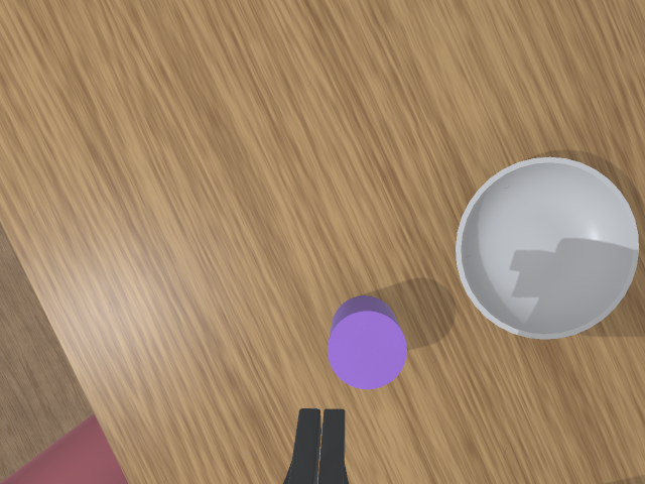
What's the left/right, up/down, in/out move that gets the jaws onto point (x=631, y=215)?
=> The move that takes the tool tip to point (x=631, y=215), in its own frame, is 0.160 m to the right, 0.014 m up and 0.129 m forward.
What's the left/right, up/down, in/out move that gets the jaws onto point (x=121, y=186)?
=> The move that takes the tool tip to point (x=121, y=186), in its own frame, is 0.132 m to the left, 0.020 m up and 0.158 m forward.
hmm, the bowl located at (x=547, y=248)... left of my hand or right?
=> Aligning the TCP with the bowl located at (x=547, y=248) requires a shift to the right.
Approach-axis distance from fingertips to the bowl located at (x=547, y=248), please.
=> In the pointing direction, the distance still to close between the jaws and the bowl located at (x=547, y=248) is 0.141 m.
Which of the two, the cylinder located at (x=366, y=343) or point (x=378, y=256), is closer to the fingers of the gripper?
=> Of the two candidates, the cylinder located at (x=366, y=343) and point (x=378, y=256), the one nearest the TCP is the cylinder located at (x=366, y=343).
